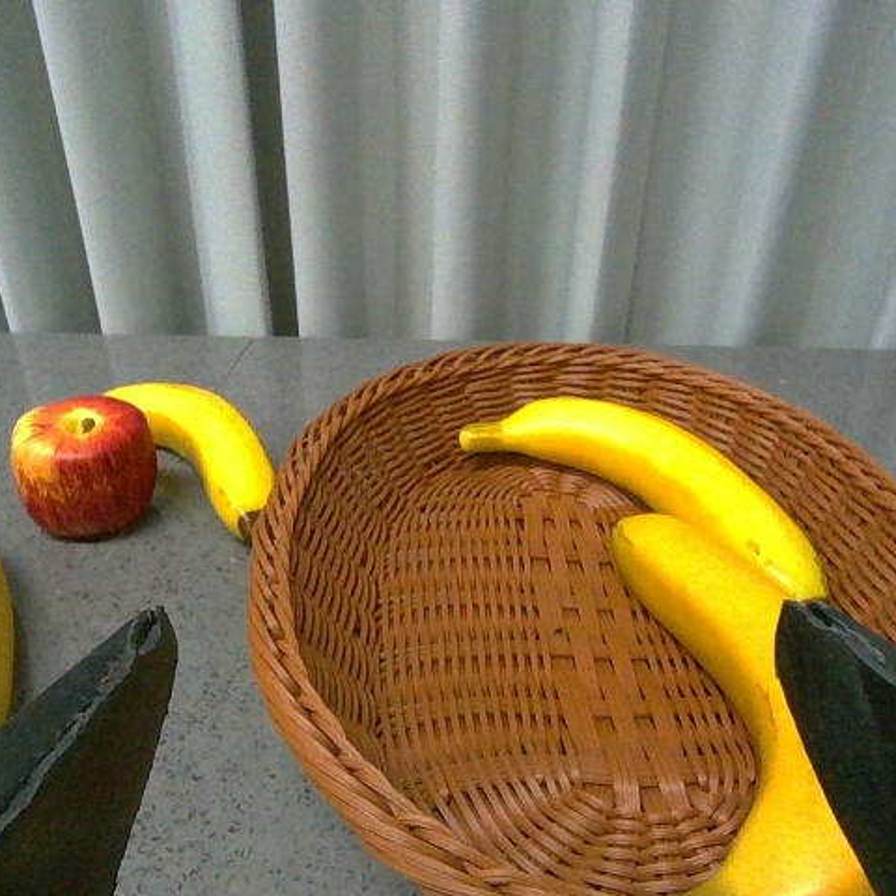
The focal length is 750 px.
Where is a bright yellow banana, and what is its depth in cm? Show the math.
Location: (643, 452)
Opposite edges: (516, 413), (808, 541)
Apparent span = sqrt((808 - 516)**2 + (541 - 413)**2) = 319 px
Physical span ~ 15.4 cm
Depth = focal length * physical span / apparent span = 750 * 15.4 / 319 = 36.2 cm
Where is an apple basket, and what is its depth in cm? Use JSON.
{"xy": [514, 736], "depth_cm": 26.5}
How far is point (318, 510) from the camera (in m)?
0.321
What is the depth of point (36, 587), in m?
0.350
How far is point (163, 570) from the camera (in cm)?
36.1
